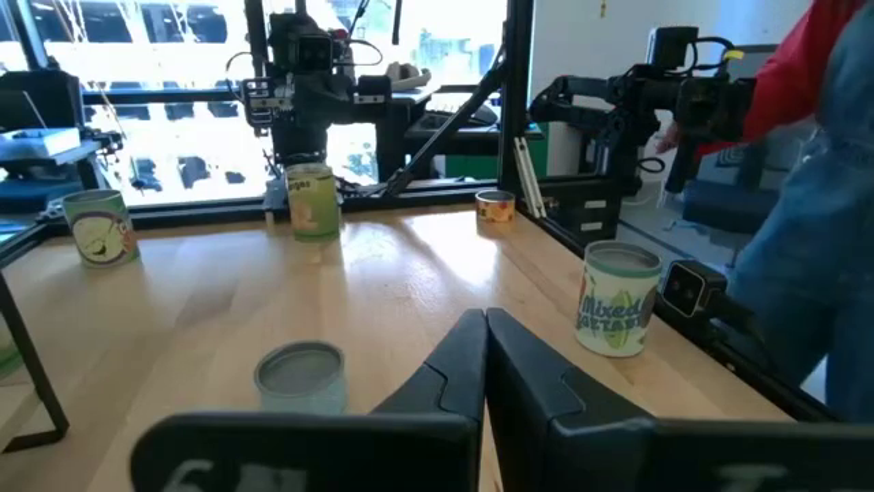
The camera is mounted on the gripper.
the green-yellow can located at (307, 178) maximum length (centimetres):
10.8
depth to the green-yellow can located at (307, 178) (centimetres):
59.0
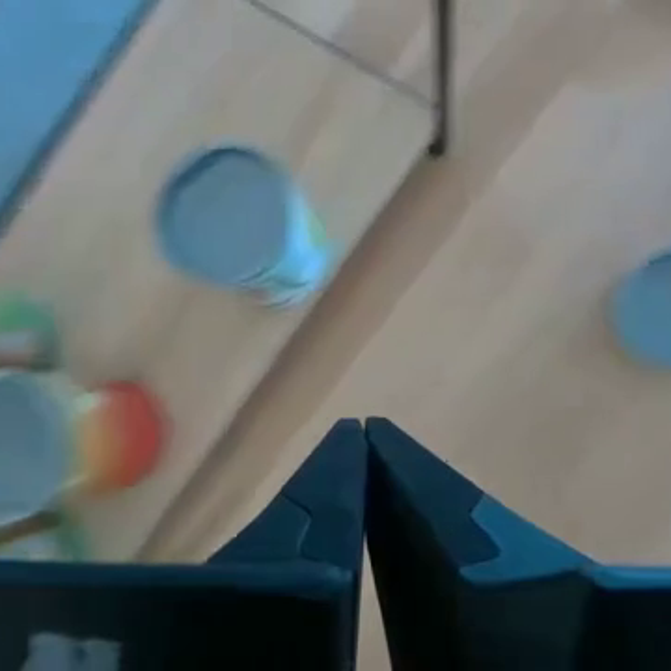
depth to the can located at (241, 232) (centimetres):
26.8
